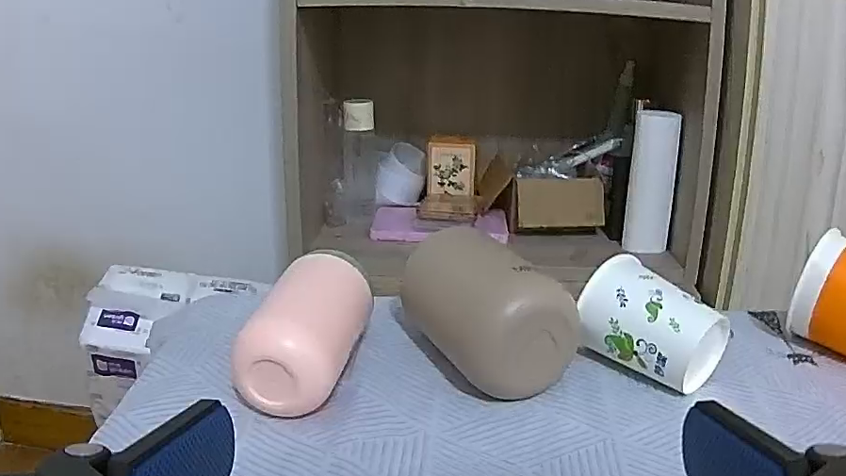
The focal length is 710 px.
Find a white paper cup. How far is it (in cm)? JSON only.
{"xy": [642, 321], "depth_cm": 41.3}
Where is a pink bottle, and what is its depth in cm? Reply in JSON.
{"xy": [292, 347], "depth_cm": 36.1}
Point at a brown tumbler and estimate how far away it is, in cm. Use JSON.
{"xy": [501, 321], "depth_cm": 37.9}
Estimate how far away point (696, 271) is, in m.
0.839
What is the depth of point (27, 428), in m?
1.375
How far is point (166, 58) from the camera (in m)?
1.110
